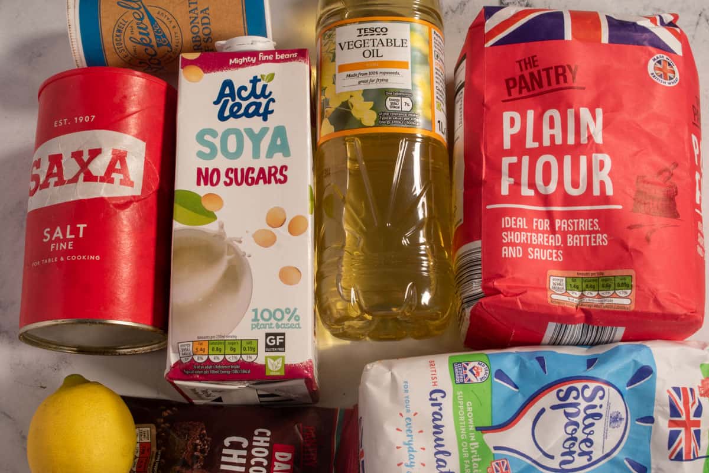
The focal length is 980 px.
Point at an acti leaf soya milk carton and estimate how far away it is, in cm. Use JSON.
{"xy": [242, 231], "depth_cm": 55.2}
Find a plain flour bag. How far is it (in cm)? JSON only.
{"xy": [578, 180], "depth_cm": 54.2}
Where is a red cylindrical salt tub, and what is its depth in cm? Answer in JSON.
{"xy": [100, 214], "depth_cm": 54.3}
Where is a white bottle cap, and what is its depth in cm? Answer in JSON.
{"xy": [245, 44], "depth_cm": 57.2}
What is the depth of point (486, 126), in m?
0.56
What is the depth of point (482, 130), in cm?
55.5
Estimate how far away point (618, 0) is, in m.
0.64
